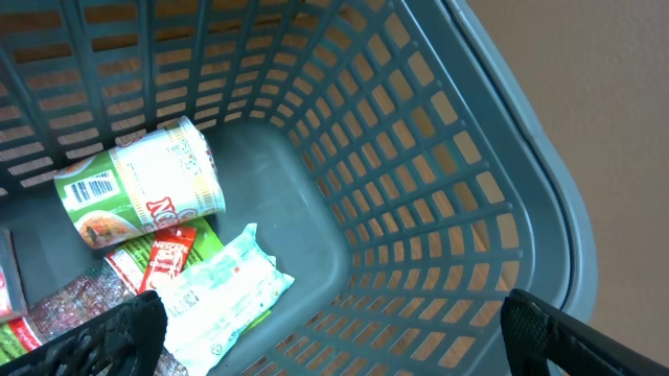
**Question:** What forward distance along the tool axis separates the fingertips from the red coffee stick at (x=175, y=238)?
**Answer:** 189 mm.

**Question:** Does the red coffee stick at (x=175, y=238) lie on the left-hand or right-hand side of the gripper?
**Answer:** Left.

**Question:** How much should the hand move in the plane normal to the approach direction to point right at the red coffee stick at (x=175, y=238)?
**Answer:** 148 mm to the left, 107 mm down.

